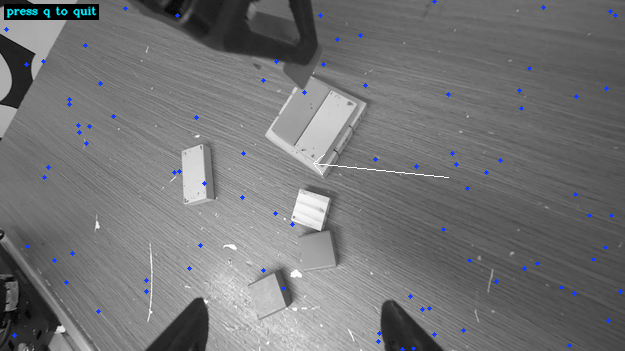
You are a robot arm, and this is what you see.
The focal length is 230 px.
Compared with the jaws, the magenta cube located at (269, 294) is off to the left.
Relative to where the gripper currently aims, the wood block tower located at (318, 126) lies 2.3 cm to the right and 3.0 cm up.
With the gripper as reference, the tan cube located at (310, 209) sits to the right.
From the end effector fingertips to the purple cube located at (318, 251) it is 11.1 cm.
